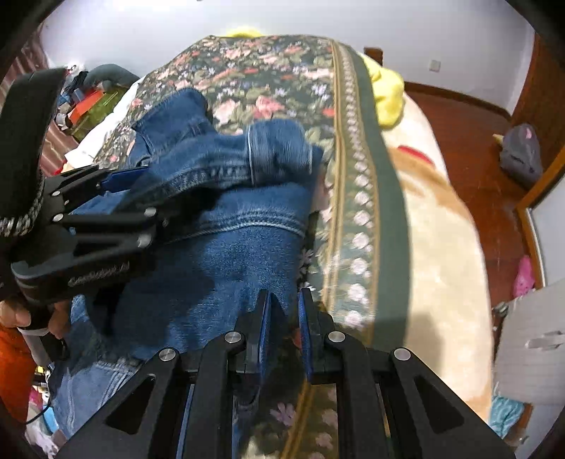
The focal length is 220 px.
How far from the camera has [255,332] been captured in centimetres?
7.9

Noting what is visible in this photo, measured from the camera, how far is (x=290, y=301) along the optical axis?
0.405ft

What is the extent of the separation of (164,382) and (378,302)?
133 millimetres

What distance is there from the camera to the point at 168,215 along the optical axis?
11.9cm

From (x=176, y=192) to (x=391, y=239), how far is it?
155mm

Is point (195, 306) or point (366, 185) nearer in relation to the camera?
point (195, 306)

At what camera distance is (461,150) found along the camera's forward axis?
0.848 meters

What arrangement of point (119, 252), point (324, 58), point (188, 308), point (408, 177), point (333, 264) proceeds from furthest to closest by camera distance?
point (324, 58) > point (408, 177) > point (333, 264) > point (188, 308) > point (119, 252)

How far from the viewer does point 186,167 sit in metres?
0.128

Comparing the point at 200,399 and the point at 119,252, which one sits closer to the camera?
the point at 200,399

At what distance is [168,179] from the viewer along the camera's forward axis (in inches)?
4.86

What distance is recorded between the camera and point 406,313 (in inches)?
5.00

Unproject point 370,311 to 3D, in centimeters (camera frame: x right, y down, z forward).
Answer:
(5.8, 5.0, 13.3)

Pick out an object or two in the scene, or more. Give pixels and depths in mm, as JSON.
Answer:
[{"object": "yellow cloth", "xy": [388, 95], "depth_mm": 268}]

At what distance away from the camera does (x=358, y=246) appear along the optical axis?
0.153m

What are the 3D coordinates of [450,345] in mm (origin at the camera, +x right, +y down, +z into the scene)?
(126, 83, 113)

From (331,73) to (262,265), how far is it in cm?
35.5

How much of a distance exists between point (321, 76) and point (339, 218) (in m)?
0.289
